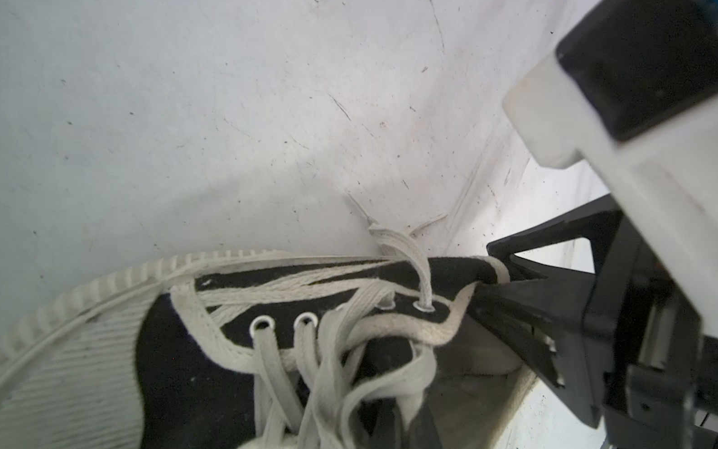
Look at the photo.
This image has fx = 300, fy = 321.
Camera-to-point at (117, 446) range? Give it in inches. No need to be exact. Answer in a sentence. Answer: It's roughly 5 in from the lens.
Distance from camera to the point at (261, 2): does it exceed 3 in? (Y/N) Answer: Y
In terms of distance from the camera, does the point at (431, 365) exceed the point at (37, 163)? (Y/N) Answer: N
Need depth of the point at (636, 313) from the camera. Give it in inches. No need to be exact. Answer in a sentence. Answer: The point at (636, 313) sits about 4 in away.
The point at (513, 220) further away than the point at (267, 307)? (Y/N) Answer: Y
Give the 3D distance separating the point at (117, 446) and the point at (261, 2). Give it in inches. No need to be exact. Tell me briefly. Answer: ~8 in
